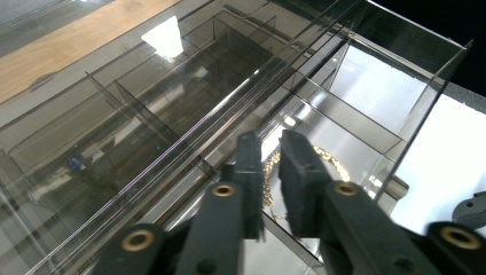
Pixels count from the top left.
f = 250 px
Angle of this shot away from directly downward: 31 deg
